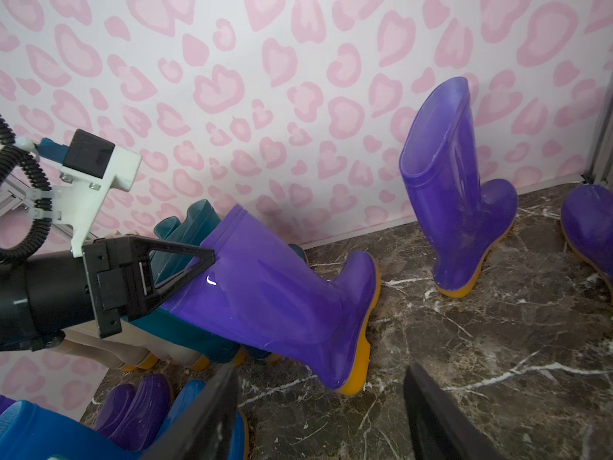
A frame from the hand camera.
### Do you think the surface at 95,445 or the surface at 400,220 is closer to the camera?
the surface at 95,445

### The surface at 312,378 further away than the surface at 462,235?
yes

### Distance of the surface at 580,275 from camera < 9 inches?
no

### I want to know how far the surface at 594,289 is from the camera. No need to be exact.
about 13 inches

